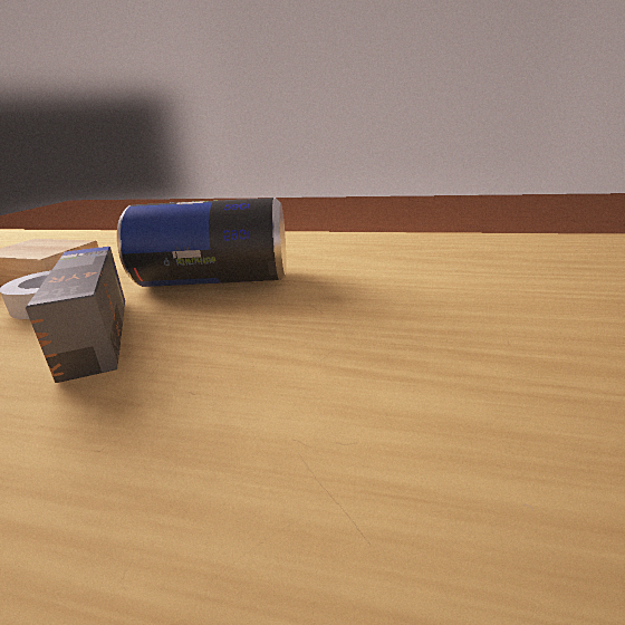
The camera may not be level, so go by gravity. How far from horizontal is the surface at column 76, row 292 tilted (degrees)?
1
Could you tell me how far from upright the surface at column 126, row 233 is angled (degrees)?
31
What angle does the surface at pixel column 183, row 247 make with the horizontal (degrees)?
80
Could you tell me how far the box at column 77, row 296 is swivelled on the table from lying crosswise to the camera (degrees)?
68
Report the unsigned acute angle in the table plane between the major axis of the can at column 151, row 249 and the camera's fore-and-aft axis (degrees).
90
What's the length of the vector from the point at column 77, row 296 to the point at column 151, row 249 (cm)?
10.3
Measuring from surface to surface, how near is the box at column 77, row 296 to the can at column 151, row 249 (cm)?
0.6
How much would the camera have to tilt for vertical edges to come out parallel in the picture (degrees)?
25
